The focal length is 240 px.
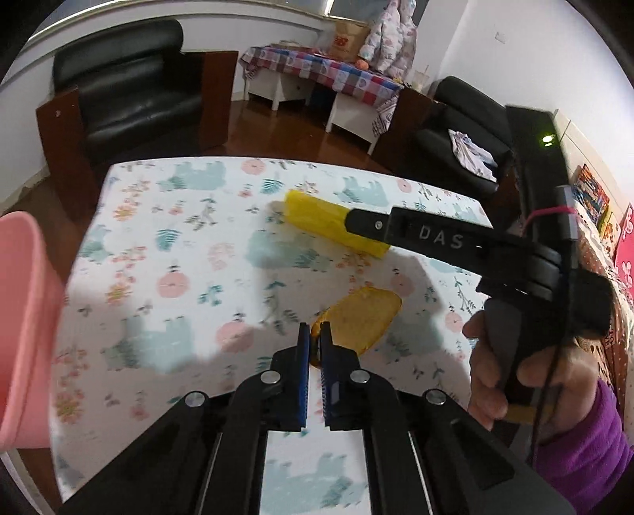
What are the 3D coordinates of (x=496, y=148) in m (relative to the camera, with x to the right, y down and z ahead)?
(1.210, -0.806, 1.156)

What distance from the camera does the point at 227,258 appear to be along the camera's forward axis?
0.173 metres

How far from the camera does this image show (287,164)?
9.63 inches

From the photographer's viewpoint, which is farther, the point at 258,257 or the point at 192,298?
the point at 258,257

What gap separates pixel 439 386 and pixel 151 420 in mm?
195

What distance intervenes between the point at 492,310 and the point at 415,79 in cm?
149.7

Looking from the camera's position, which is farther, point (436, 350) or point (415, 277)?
point (415, 277)

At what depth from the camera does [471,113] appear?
1.177 metres

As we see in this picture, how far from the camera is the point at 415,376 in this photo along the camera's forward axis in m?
0.154

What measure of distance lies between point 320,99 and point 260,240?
2203 mm

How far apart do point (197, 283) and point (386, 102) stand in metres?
1.464

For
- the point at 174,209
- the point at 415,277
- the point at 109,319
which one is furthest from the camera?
the point at 415,277

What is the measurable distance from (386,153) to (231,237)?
1.423 m

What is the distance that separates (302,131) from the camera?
1479mm

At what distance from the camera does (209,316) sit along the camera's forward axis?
14.5cm

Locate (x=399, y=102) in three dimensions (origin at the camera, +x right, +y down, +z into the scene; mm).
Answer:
(465, -925, 1069)

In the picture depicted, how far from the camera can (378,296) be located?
14.7 centimetres

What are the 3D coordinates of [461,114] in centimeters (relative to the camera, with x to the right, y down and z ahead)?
(100.5, -106.9, 121.8)

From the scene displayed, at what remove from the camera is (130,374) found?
10.6 cm

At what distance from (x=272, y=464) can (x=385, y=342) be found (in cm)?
11.3

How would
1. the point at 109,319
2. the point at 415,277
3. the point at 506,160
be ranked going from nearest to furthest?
the point at 109,319 < the point at 415,277 < the point at 506,160

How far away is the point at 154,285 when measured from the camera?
0.144m

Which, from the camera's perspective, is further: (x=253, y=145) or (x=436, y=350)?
(x=253, y=145)
